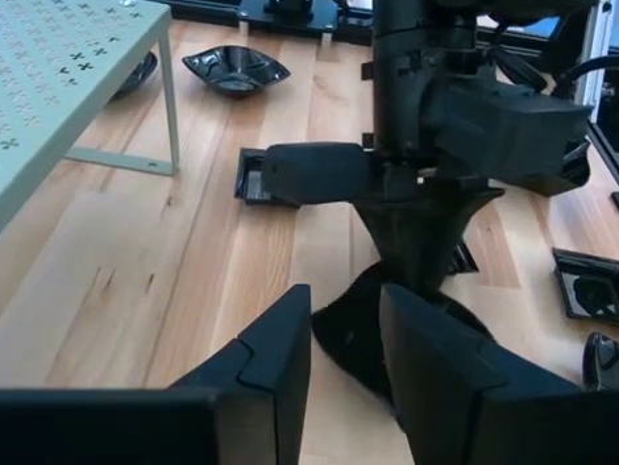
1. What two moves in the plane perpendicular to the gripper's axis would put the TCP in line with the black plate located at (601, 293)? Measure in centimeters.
Right by 21.0 centimeters, down by 9.7 centimeters.
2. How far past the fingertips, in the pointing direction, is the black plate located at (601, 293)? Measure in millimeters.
190 millimeters.
